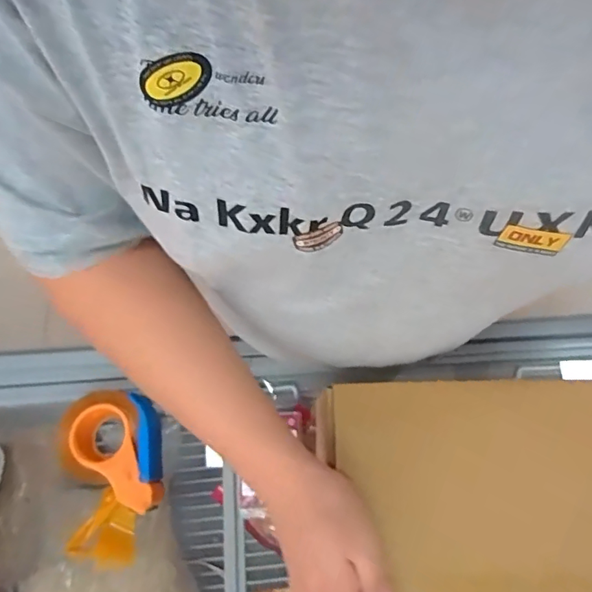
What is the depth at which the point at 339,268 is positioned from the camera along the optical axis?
0.292m

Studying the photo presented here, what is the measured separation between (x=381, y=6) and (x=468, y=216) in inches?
4.59

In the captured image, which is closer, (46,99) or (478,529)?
(46,99)

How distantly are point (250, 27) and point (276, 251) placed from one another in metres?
0.118

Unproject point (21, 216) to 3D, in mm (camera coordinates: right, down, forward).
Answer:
(-171, -50, 303)

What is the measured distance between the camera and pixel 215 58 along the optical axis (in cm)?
19.1

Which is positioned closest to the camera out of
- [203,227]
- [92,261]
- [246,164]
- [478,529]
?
[246,164]

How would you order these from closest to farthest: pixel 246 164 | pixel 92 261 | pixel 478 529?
pixel 246 164, pixel 92 261, pixel 478 529

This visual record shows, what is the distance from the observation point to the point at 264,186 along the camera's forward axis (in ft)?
0.766

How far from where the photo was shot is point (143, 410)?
2.101 feet

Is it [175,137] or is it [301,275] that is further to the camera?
[301,275]

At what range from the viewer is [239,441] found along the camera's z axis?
0.355 m

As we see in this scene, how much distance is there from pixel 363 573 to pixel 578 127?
298mm

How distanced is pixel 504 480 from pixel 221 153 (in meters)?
0.362

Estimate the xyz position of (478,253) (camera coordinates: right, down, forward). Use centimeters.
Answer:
(10.4, -2.4, 27.3)

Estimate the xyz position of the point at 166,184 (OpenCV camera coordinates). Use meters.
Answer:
(-0.065, -0.055, 0.242)

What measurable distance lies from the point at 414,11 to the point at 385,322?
211mm

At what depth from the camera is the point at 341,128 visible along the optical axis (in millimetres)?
208

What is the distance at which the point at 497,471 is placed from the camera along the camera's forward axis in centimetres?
41.4

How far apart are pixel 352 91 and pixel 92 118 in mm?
124

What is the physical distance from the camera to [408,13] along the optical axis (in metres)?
0.175

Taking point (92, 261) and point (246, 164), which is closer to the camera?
point (246, 164)

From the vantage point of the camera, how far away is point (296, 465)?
1.140 feet
